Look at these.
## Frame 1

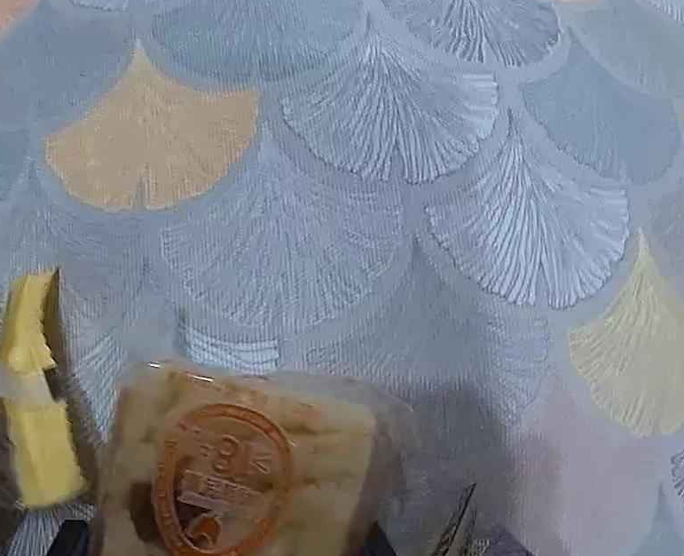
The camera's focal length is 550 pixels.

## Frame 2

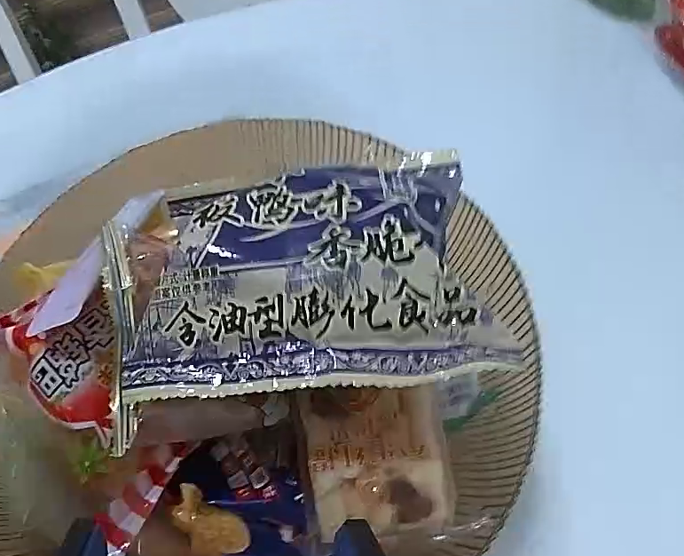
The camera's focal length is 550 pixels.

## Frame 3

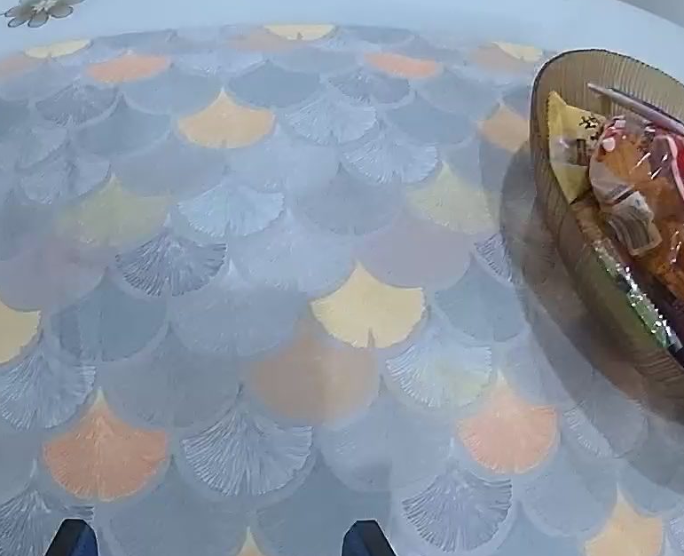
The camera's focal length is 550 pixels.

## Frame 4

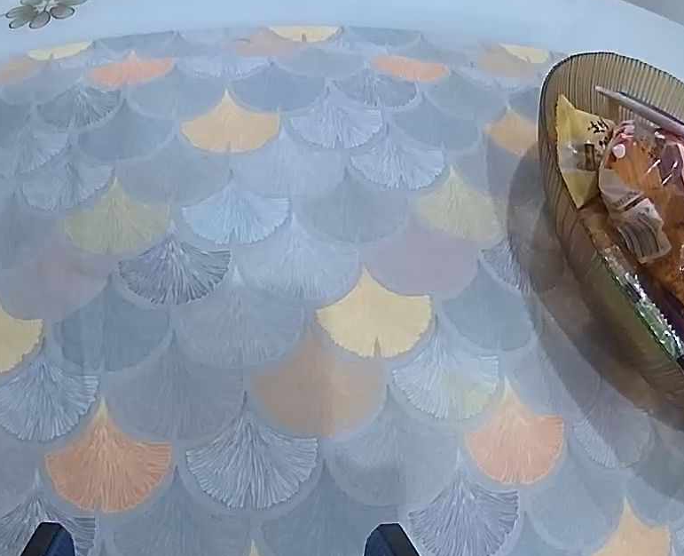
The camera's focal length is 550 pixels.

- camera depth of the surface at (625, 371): 28 cm
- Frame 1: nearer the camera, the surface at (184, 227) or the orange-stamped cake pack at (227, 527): the orange-stamped cake pack at (227, 527)
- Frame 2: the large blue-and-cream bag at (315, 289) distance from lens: 15 cm
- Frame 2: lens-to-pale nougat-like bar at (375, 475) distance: 18 cm
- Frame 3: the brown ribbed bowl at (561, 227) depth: 25 cm
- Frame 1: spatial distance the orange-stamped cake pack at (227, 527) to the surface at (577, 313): 10 cm
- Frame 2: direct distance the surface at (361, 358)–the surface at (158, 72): 43 cm
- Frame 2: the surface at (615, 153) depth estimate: 37 cm
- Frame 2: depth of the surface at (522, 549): 23 cm
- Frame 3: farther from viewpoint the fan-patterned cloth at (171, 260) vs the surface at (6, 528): the fan-patterned cloth at (171, 260)
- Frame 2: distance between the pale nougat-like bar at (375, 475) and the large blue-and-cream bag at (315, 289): 7 cm
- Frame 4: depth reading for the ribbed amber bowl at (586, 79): 32 cm
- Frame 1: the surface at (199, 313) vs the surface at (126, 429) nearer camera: the surface at (126, 429)
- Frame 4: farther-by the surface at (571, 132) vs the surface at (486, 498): 6 cm
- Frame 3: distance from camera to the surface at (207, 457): 22 cm
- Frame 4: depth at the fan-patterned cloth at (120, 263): 26 cm
